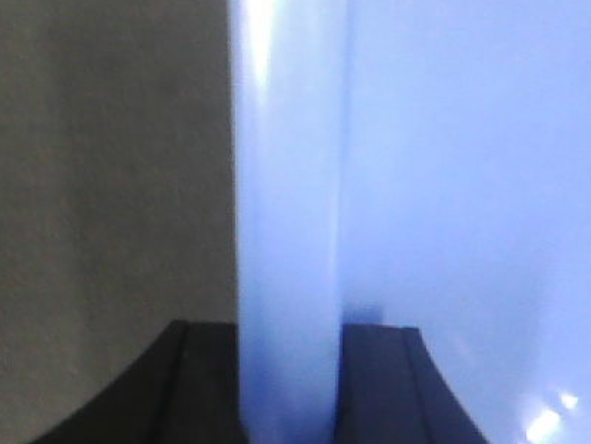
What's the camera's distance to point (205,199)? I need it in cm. 36.7cm
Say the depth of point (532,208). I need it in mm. 151mm
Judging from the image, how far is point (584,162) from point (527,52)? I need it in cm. 2.5cm
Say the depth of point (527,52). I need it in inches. 5.7in
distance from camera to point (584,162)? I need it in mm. 149mm
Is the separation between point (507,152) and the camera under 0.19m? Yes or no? yes
